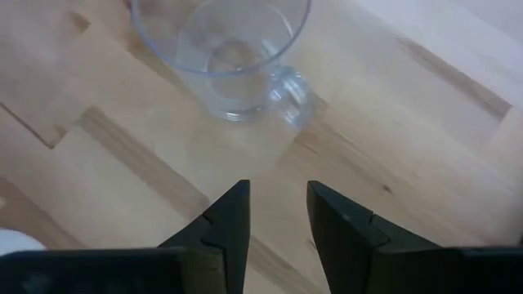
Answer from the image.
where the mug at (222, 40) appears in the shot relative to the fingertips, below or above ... above
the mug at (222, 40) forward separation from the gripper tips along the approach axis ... 11.2 cm
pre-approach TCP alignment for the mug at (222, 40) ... 3.8 cm to the left, then 5.9 cm up
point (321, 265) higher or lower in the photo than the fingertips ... lower
